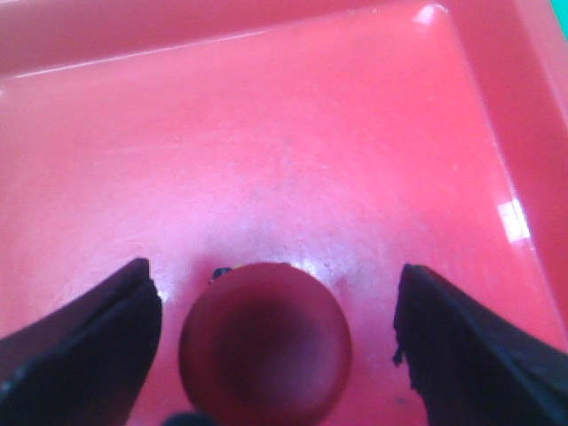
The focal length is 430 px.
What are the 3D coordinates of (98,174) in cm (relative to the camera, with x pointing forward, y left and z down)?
(17.3, 7.4, -0.7)

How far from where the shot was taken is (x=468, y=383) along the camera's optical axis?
8.1 cm

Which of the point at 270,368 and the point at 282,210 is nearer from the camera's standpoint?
the point at 270,368

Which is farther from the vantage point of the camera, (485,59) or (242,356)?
(485,59)

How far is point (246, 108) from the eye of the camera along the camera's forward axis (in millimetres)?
186

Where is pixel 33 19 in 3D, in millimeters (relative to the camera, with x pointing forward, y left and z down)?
(161, 92, -64)

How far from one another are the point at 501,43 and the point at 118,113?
0.163m

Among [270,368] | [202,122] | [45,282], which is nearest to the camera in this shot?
[270,368]

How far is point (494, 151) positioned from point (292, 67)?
0.318 ft

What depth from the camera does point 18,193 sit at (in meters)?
0.169

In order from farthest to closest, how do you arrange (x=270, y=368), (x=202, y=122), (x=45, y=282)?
(x=202, y=122), (x=45, y=282), (x=270, y=368)

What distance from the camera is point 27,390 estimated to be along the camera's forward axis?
0.202 feet

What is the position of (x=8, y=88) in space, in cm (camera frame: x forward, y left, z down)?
(17.7, 11.1, -4.2)

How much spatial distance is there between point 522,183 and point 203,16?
0.493 feet

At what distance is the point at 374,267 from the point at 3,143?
0.509 feet

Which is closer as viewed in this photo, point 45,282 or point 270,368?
point 270,368

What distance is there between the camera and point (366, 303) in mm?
173

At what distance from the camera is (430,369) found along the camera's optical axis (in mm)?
94

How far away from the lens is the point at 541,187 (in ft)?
0.585

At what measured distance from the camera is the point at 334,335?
0.314 feet

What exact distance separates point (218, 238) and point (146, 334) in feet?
0.242

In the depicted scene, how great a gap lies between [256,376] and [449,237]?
0.121 m

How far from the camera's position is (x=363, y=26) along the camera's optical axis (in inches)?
7.93
